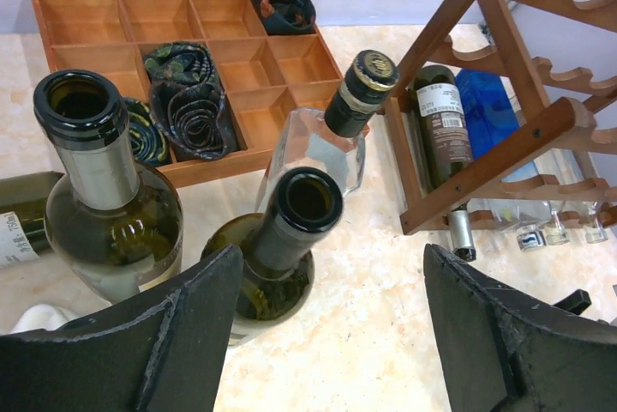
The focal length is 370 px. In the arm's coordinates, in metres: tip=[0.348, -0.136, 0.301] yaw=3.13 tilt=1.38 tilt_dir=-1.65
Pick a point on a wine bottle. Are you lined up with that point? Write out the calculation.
Wine bottle: pixel (3, 203)
Spot straight below the gripper: (288, 301)
Offset right in the picture ~ -0.215 m
Offset up in the picture ~ 0.089 m
Picture right, in the arm's axes = (cos(yaw), sin(yaw)) = (cos(3.13), sin(3.13)) = (-1.000, 0.012)
Picture up, in the arm's axes = (-sin(yaw), cos(yaw)) = (-0.012, -1.000)
Move = offset right * picture right + offset up * picture up = -0.215 * (-1.000, 0.012) + 0.089 * (-0.012, -1.000) = (0.214, -0.092) m
Goal = tip + move = (0.348, -0.136) + (0.214, -0.092) = (0.562, -0.228) m
Distance to move = sqrt(0.214**2 + (-0.092)**2) = 0.233 m
Lined up (within 0.02 m)? 0.233 >= 0.02, so no
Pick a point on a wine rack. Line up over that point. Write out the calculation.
Wine rack: pixel (559, 128)
Spot straight below the gripper: (288, 301)
Offset right in the picture ~ 0.210 m
Offset up in the picture ~ 0.149 m
Picture right, in the arm's axes = (cos(yaw), sin(yaw)) = (cos(3.13), sin(3.13)) = (-1.000, 0.012)
Picture up, in the arm's axes = (-sin(yaw), cos(yaw)) = (-0.012, -1.000)
Move = offset right * picture right + offset up * picture up = 0.210 * (-1.000, 0.012) + 0.149 * (-0.012, -1.000) = (-0.212, -0.146) m
Goal = tip + move = (0.348, -0.136) + (-0.212, -0.146) = (0.136, -0.282) m
Distance to move = sqrt((-0.212)**2 + (-0.146)**2) = 0.257 m
Lined up to begin with (within 0.02 m)? 0.257 >= 0.02, so no
